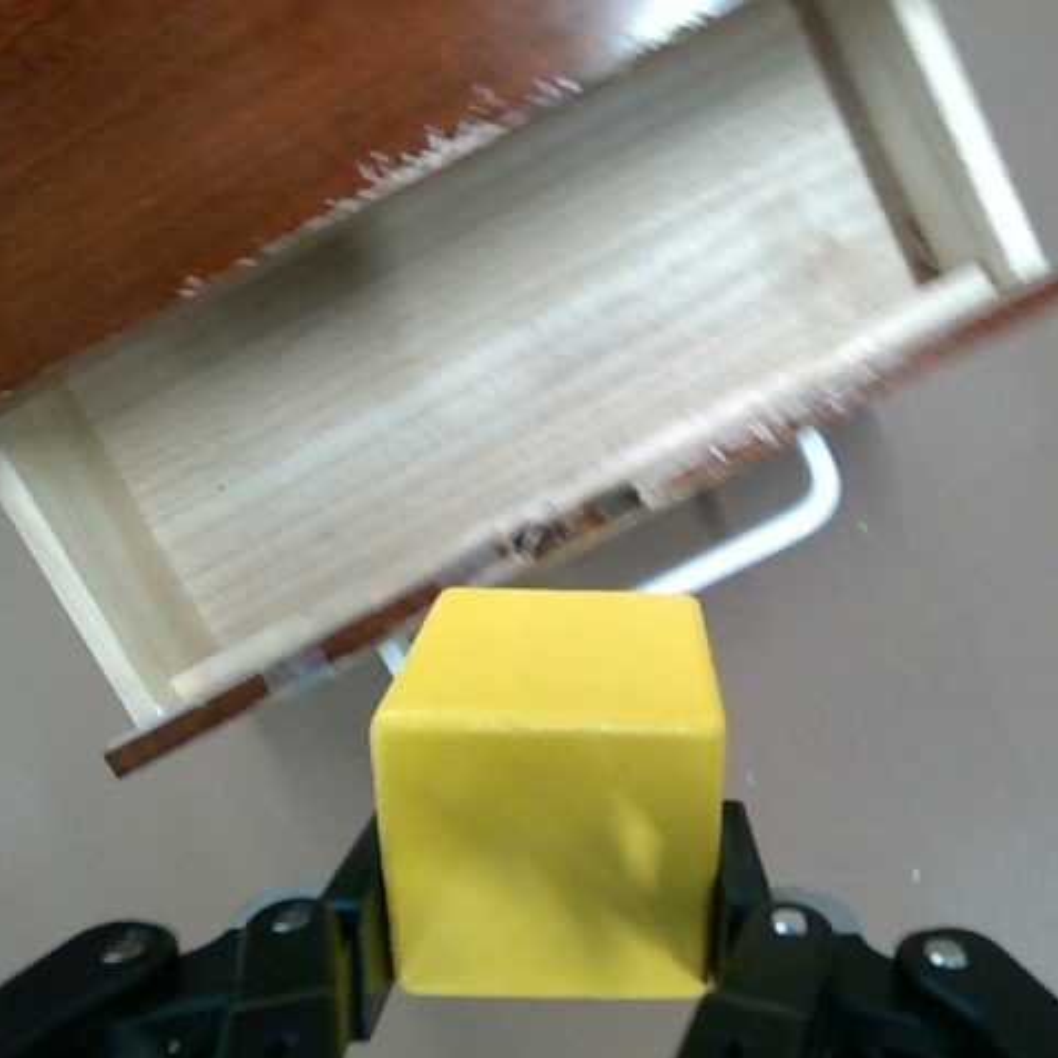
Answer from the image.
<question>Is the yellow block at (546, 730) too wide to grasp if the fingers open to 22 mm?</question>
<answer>yes</answer>
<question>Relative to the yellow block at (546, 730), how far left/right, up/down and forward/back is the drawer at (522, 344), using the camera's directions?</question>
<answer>left 26 mm, up 96 mm and forward 187 mm</answer>
